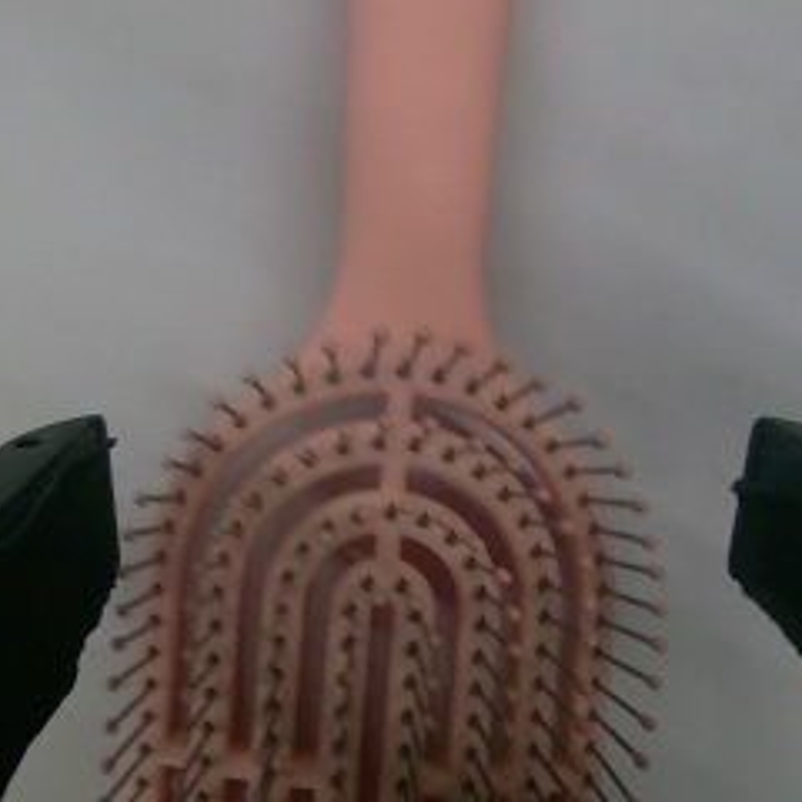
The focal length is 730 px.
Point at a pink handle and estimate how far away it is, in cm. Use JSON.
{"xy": [426, 45], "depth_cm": 9.8}
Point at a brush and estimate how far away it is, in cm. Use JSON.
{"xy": [389, 643], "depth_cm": 10.2}
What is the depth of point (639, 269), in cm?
12.1
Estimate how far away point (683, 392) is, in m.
0.12
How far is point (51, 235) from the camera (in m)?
0.12
